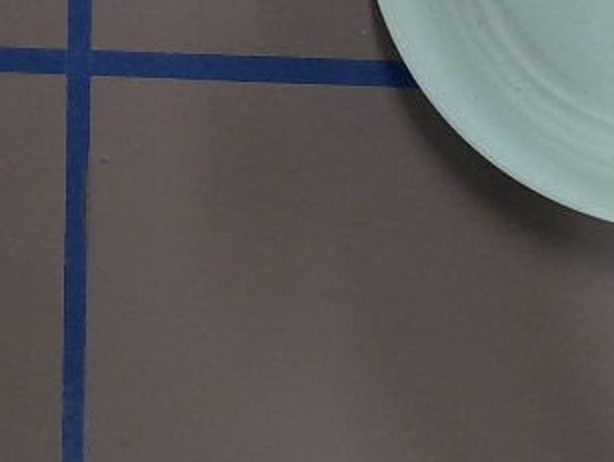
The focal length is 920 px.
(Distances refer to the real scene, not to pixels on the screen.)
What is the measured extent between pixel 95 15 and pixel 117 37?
0.041 feet

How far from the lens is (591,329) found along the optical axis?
0.34 metres

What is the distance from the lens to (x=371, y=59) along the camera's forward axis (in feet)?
1.14

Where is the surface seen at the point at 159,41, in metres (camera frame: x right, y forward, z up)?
(-0.058, 0.370, 0.075)

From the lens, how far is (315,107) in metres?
0.36

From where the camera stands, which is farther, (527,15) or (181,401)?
(181,401)

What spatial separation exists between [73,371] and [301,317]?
0.10 metres

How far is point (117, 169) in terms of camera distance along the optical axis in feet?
1.25

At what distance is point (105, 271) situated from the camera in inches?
15.32

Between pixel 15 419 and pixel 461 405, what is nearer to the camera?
pixel 461 405

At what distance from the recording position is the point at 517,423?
0.35 m

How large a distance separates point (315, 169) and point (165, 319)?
0.289 feet

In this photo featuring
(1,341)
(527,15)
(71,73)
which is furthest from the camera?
(1,341)

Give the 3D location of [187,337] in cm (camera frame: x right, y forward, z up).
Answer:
(-4.8, 38.4, -4.3)

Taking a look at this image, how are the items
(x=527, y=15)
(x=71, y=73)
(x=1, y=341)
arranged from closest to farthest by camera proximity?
1. (x=527, y=15)
2. (x=71, y=73)
3. (x=1, y=341)

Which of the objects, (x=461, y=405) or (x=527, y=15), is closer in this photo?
(x=527, y=15)

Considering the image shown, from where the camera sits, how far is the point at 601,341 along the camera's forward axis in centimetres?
34.0

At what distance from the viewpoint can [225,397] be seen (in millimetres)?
383

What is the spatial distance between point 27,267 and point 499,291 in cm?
19.4

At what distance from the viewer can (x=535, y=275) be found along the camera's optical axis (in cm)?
34.3

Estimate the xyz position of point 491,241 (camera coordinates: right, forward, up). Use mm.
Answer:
(70, 346, -4)

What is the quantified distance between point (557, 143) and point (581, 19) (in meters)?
0.05

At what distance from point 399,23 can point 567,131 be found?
0.07 metres
